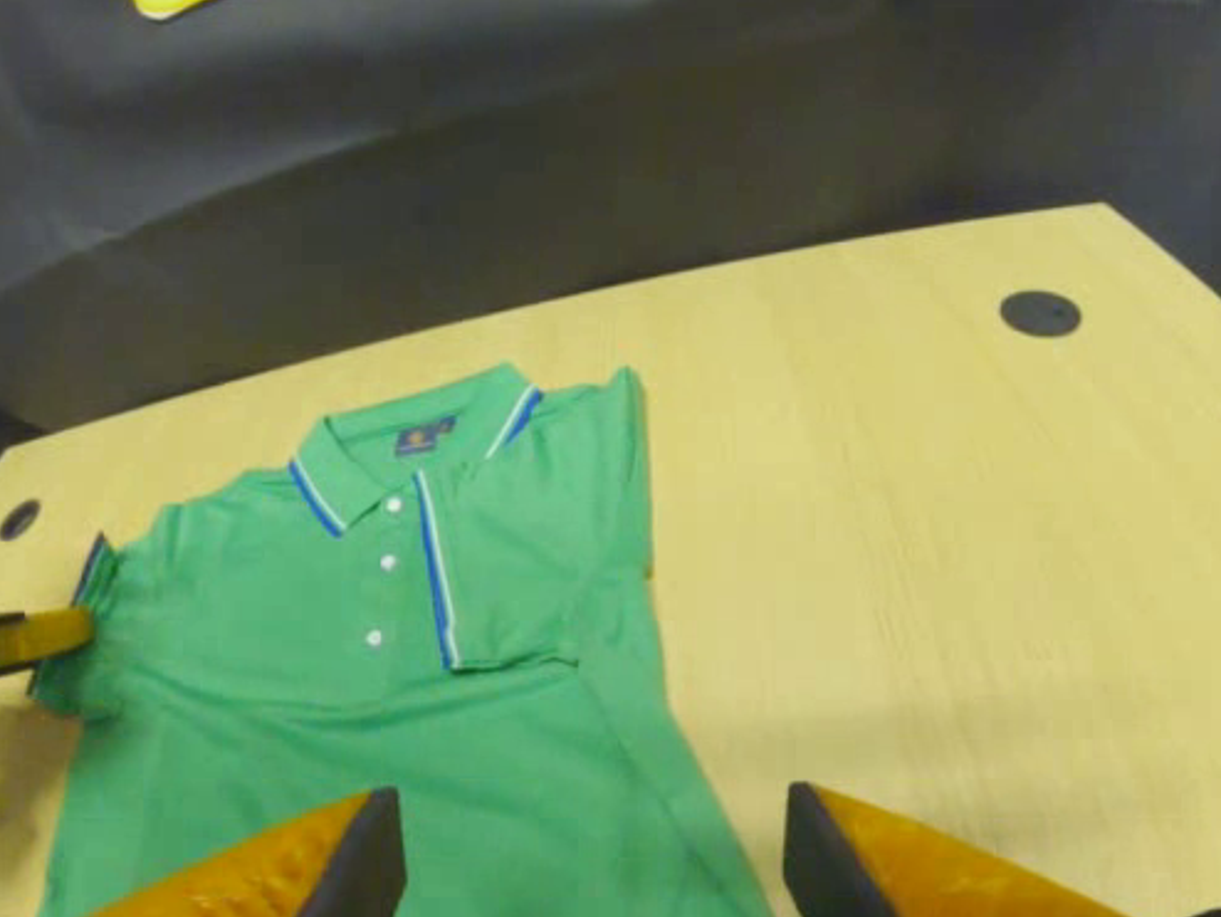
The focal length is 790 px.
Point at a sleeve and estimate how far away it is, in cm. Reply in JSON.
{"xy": [540, 532], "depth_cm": 42.1}
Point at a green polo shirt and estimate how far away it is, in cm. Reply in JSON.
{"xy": [374, 619], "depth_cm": 40.2}
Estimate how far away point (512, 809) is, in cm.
29.9
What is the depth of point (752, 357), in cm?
50.2
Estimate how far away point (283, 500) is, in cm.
51.1
